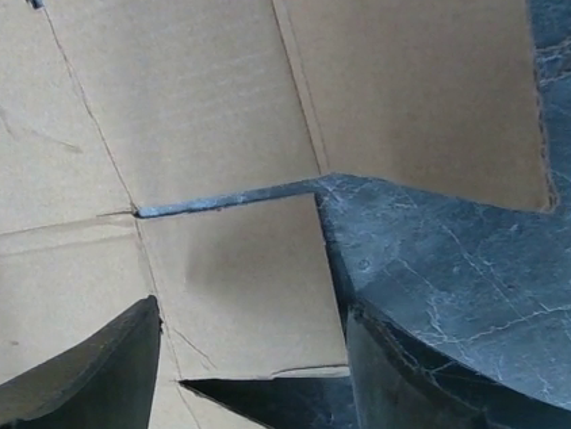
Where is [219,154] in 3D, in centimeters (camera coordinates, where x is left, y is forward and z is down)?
(1.7, 13.8, -1.5)

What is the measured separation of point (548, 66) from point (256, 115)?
0.208ft

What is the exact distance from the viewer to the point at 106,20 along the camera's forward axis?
13.4 centimetres

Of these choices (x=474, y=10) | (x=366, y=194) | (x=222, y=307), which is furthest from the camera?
(x=222, y=307)

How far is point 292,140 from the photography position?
0.131 m

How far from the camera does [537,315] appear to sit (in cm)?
13.4

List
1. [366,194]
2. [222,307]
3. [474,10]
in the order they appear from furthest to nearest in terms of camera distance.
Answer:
[222,307] > [366,194] > [474,10]

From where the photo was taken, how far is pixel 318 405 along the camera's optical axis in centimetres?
16.7

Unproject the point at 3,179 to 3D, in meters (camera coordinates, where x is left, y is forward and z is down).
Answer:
(0.092, 0.169, -0.012)

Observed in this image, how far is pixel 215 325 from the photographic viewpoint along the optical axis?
0.164 metres

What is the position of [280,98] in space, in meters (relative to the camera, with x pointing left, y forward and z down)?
(0.001, 0.127, -0.027)

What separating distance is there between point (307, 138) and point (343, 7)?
3.0 centimetres

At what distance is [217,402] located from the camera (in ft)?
0.579

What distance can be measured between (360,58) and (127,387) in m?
0.086

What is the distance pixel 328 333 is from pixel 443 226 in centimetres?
4.6

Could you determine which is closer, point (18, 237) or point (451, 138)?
point (451, 138)

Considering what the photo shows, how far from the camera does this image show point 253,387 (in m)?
0.170

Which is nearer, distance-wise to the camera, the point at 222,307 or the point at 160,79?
the point at 160,79

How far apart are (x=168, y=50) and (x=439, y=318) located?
99 millimetres

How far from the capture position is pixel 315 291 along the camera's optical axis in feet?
0.486

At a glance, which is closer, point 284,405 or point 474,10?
point 474,10

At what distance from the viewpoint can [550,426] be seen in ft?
0.204

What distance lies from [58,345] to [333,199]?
0.130 metres
